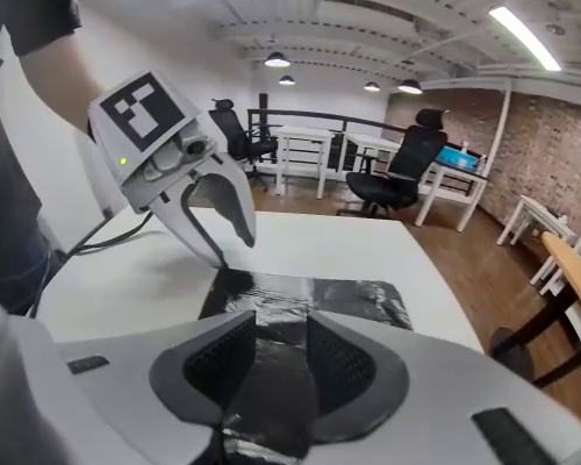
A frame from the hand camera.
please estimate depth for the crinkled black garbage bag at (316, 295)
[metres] 0.20 m.
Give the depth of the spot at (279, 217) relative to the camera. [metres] 0.32 m.
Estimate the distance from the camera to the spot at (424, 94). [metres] 3.44 m.
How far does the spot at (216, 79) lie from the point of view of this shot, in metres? 3.11 m.
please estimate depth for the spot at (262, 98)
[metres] 2.79 m.
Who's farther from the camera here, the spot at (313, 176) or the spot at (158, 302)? The spot at (313, 176).
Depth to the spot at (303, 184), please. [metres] 2.43 m.
